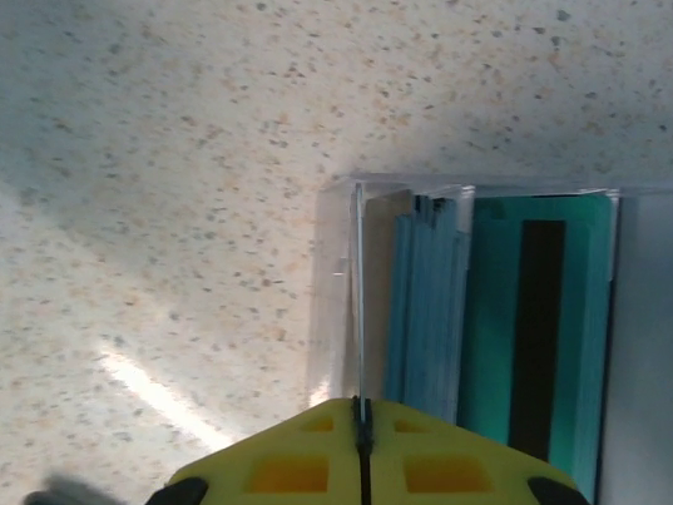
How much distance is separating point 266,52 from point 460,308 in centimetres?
12.5

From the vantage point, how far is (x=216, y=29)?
19.0cm

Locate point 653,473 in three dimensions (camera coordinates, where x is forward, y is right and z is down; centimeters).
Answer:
(10.9, 7.2, 5.0)

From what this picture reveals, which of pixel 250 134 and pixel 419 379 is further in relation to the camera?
pixel 250 134

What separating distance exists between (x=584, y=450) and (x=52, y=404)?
0.662ft

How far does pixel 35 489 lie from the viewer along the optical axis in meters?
0.212

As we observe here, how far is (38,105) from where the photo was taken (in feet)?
0.679

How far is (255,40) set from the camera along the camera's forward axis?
0.614ft

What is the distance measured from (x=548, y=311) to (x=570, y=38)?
0.104 metres

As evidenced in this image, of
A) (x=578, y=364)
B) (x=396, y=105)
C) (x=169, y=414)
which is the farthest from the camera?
(x=169, y=414)

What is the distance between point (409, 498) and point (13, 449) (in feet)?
0.716

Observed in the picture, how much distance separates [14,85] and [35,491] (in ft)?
0.560

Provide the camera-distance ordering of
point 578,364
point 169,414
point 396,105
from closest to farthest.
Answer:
1. point 578,364
2. point 396,105
3. point 169,414

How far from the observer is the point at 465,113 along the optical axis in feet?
0.564

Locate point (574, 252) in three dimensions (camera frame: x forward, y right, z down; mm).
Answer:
(114, 57, 0)

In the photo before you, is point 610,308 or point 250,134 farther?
point 250,134

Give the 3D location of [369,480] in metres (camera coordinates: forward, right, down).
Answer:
(0.066, 0.004, 0.031)

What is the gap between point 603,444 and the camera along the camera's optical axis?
0.376 ft

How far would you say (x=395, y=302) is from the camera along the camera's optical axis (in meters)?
0.119

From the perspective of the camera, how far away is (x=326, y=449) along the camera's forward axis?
0.072 metres

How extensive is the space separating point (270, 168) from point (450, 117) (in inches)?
2.73

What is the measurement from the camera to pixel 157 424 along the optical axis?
0.654 feet
